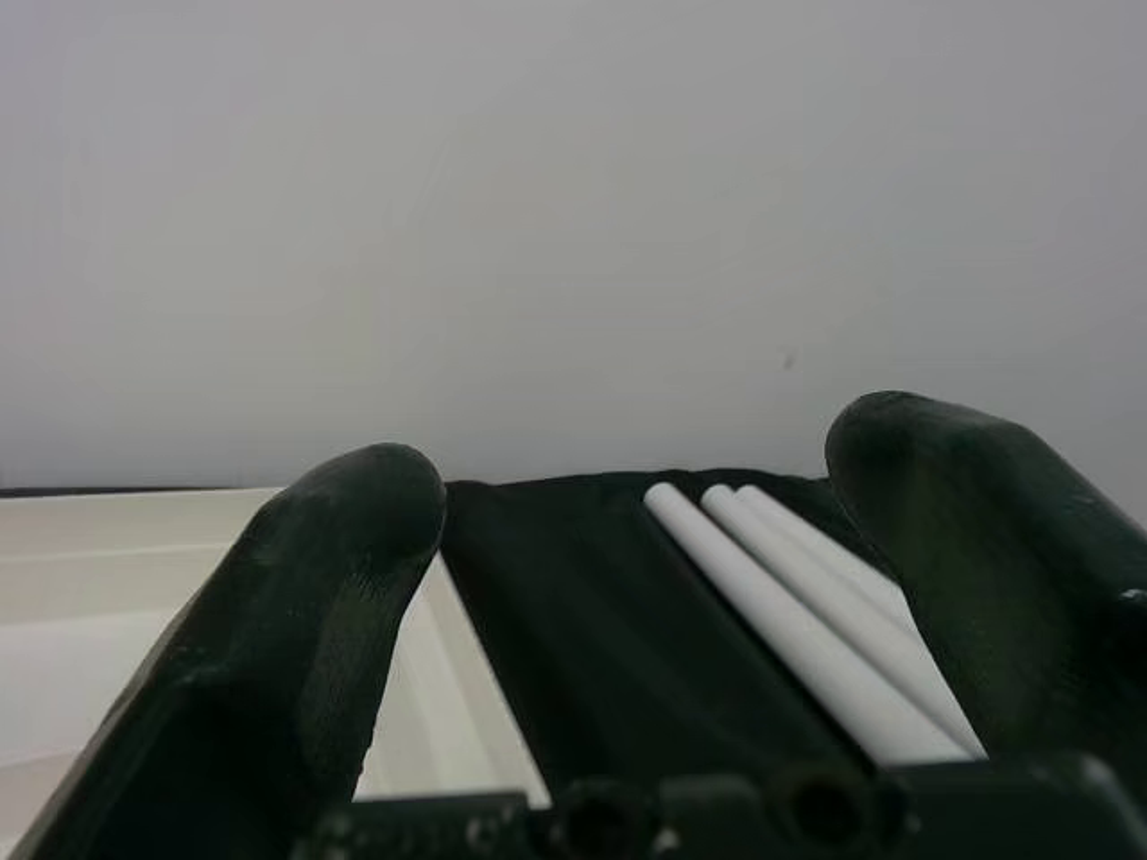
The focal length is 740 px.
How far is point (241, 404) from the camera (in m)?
0.484
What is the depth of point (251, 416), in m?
0.491
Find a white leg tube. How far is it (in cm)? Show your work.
Position in the image: (830, 608)
Edges: (836, 632), (865, 600)
Apparent size = √((865 - 836)² + (632 - 600)²) = 43 px
Actual size ≈ 2.8 cm
Distance = focal length × actual size / apparent size = 740 × 2.8 / 43 = 48.2 cm
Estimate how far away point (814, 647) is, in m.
0.449
